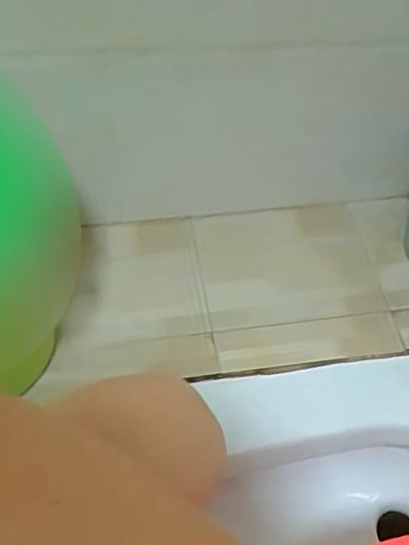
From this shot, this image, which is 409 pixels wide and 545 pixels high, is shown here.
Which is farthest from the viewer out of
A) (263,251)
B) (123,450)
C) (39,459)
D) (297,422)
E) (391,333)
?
(263,251)

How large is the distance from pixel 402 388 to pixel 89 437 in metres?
0.708

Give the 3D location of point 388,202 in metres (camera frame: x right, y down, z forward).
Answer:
(0.340, -0.127, 1.090)

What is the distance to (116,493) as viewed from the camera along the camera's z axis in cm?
24.9

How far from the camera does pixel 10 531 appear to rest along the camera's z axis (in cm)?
23.9

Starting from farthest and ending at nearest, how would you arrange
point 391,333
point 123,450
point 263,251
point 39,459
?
point 263,251
point 391,333
point 123,450
point 39,459

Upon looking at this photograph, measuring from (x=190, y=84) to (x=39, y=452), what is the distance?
2.678 feet

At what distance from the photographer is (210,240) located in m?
1.056

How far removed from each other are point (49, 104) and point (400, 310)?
66.9 centimetres

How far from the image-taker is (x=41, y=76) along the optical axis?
2.983 feet

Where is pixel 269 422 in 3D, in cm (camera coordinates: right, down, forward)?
(9.3, 21.7, 83.8)

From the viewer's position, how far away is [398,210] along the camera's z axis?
3.528 ft

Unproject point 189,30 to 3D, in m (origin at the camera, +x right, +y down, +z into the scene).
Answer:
(-0.018, -0.319, 0.811)

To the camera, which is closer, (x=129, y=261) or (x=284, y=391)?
(x=284, y=391)

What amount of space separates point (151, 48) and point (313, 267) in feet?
1.441

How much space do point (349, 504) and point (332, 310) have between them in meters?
0.314

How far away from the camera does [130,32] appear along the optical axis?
75.7 centimetres

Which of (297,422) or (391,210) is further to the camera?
(391,210)

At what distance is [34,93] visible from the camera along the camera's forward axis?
968mm

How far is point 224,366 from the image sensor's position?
901mm

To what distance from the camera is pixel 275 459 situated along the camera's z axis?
33.22 inches

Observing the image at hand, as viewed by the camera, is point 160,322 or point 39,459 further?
point 160,322

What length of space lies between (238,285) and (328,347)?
0.605 feet
